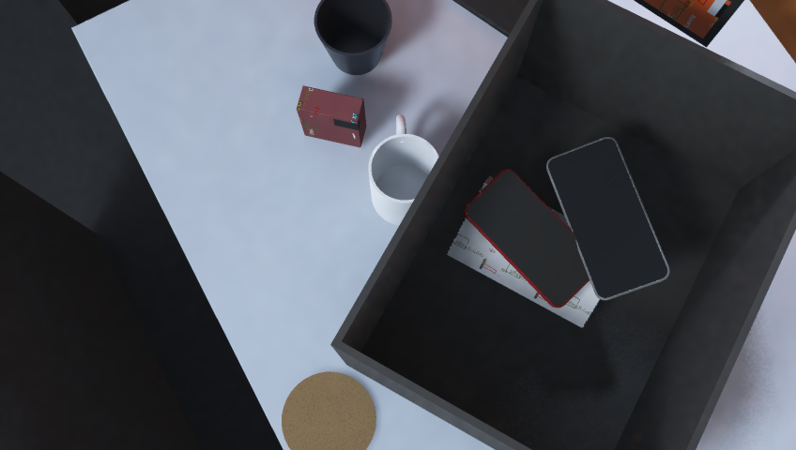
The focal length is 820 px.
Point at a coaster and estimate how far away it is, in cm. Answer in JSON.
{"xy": [329, 414], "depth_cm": 87.5}
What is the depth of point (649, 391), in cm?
85.5
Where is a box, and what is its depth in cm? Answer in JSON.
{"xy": [331, 116], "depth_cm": 87.5}
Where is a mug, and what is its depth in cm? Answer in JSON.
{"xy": [399, 172], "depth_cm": 94.2}
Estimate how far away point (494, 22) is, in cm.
98.2
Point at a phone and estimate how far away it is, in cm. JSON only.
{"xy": [607, 218], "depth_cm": 83.4}
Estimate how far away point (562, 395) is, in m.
0.881
